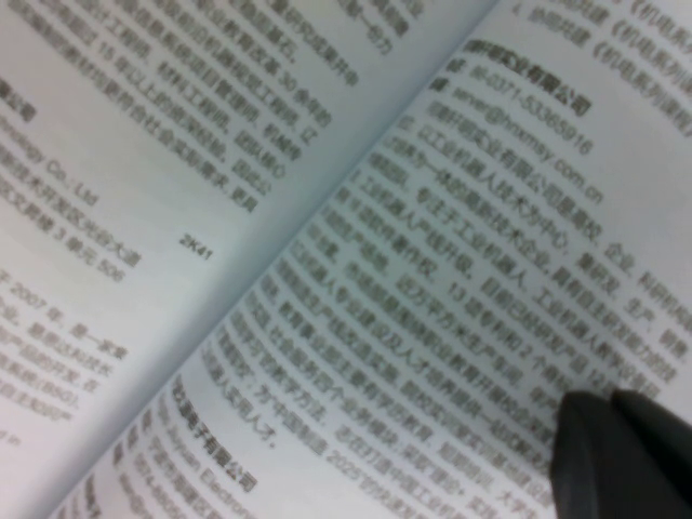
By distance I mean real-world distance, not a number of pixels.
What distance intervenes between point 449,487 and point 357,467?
0.68 inches

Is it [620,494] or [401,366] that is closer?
[620,494]

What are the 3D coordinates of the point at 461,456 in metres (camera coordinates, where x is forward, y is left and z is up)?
(0.121, -0.021, -0.034)

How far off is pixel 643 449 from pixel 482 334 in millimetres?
35

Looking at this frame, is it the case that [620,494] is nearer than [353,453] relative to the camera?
Yes

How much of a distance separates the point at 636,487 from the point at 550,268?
0.047 m

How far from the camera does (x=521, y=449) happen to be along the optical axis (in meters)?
0.120

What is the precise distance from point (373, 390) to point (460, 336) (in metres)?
0.019

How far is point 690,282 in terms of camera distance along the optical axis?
0.396 feet

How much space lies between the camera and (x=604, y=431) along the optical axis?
0.101 meters

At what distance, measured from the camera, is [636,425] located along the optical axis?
4.08 inches

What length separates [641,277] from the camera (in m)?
0.122

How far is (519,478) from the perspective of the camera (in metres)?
0.120

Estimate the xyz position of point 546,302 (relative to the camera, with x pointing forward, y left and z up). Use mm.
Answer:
(122, -37, -5)

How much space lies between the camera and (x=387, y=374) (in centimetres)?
12.3

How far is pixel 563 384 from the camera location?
4.74 inches
